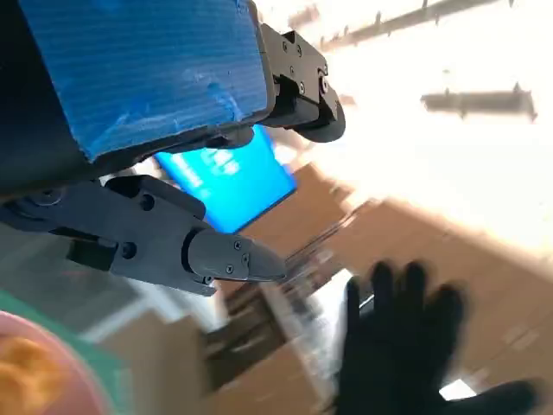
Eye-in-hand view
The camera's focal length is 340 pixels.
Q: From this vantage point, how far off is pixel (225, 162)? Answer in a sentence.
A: In this image, the depth of pixel (225, 162) is roughly 3.7 feet.
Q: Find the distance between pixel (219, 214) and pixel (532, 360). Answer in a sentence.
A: Pixel (532, 360) lies at a distance from pixel (219, 214) of about 5.5 feet.
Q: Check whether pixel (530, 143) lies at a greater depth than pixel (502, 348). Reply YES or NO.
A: YES
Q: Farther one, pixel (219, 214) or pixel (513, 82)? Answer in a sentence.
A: Given pixel (219, 214) and pixel (513, 82), the farther one from the lens is pixel (513, 82).
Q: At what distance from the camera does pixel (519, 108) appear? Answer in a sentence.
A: From where the picture was taken, pixel (519, 108) is about 7.5 feet away.
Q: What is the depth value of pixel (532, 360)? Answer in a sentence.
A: As far as I can tell, pixel (532, 360) is 5.3 feet from the camera.
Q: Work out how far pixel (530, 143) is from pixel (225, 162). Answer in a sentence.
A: The direct distance between pixel (530, 143) and pixel (225, 162) works out to 7.5 feet.
